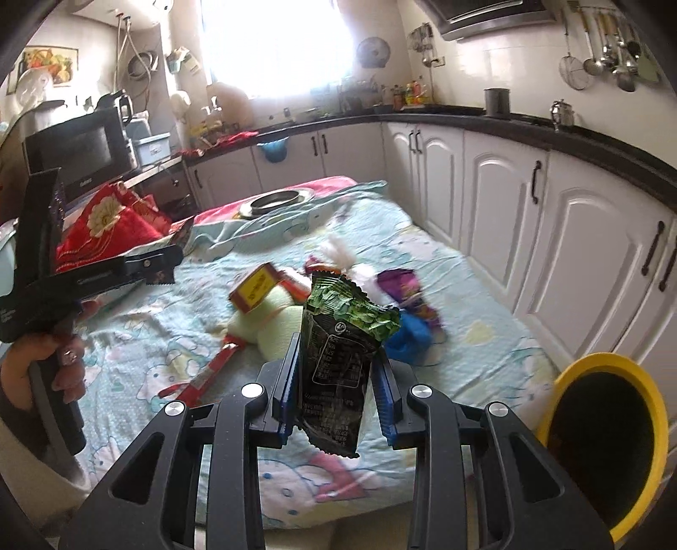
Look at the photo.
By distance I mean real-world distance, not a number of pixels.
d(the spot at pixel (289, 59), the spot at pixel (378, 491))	2391 mm
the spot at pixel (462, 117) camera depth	724 mm
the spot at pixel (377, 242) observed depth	408 mm
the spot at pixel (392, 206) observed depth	540 mm
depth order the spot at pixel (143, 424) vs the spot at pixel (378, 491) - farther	the spot at pixel (143, 424)
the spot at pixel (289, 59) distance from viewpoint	1515 mm
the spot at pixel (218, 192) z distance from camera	1480 mm
